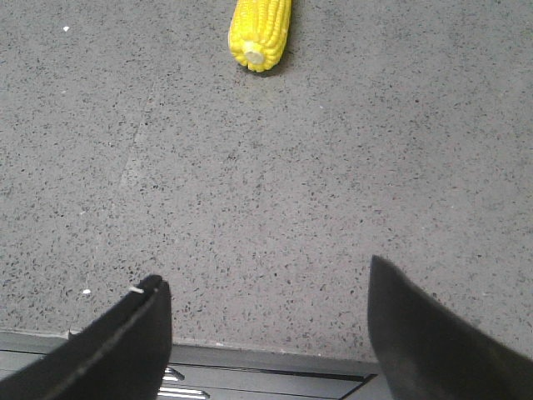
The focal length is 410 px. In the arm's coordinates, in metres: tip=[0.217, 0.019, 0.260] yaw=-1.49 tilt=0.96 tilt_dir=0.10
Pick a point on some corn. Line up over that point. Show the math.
Corn: pixel (258, 32)
Spot straight below the gripper: (286, 392)
Gap right in the image: about -0.010 m
Gap up in the image: about 0.272 m
Image right, in the arm's axes = (cos(yaw), sin(yaw)) = (cos(-1.49), sin(-1.49)) = (0.081, -0.997)
Image up, in the arm's axes = (-sin(yaw), cos(yaw)) = (0.997, 0.081)
Move = gap right * image right + gap up * image up = -0.010 * (0.081, -0.997) + 0.272 * (0.997, 0.081) = (0.270, 0.032) m
New position = tip + move = (0.217, 0.019) + (0.270, 0.032) = (0.487, 0.051) m
Distance to move = sqrt(0.270^2 + 0.032^2) = 0.272 m
Lined up before moving (within 0.02 m)? 0.272 >= 0.02, so no
